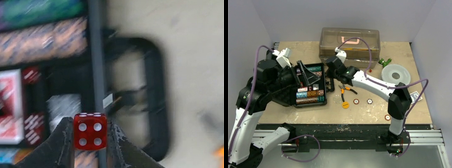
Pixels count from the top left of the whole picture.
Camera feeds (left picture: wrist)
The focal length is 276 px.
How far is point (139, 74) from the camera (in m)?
0.315
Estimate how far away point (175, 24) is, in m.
0.304
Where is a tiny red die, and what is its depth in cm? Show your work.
Pixel: (90, 131)
Edge pixels: (90, 113), (90, 150)
Size in pixels = 150 - 113 = 37 px
True size ≈ 1.9 cm
Distance from the camera = focal length * true size / size in pixels = 276 * 1.9 / 37 = 14.2 cm
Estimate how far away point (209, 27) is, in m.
0.290
